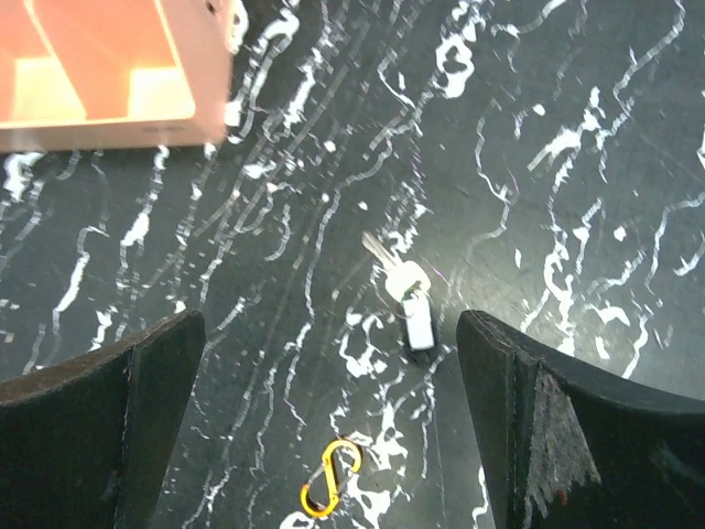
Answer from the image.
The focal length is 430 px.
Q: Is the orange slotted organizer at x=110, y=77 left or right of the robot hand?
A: left
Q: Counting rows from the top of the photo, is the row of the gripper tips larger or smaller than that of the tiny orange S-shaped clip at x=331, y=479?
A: Smaller.
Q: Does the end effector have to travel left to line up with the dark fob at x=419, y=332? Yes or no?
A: No.
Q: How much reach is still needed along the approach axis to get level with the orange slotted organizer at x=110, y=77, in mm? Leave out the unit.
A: 227
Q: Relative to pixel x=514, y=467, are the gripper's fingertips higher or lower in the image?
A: Higher.
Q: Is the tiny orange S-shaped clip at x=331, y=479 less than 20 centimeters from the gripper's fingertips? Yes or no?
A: Yes.
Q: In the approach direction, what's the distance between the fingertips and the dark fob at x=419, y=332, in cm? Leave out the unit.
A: 5.7
